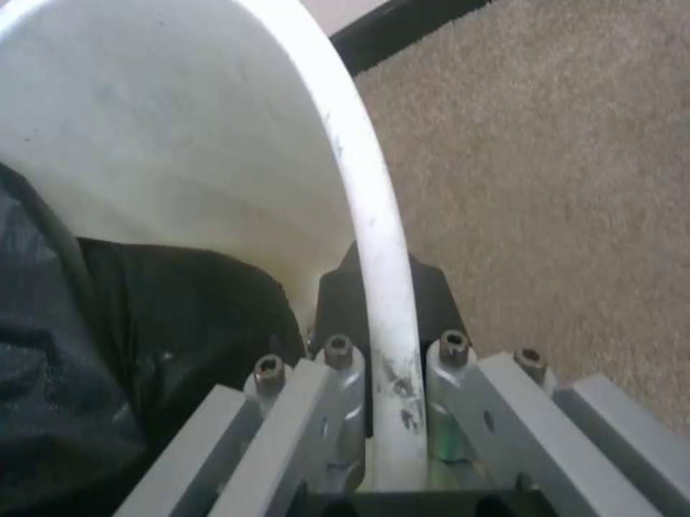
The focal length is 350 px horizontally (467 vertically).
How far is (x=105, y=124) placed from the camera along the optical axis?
186 mm

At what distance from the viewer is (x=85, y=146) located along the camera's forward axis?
0.191m

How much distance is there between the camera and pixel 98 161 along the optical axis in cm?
19.6

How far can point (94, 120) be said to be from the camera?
185mm

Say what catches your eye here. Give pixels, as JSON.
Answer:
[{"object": "bag", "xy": [108, 344]}]

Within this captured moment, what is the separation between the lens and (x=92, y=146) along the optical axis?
0.192 m
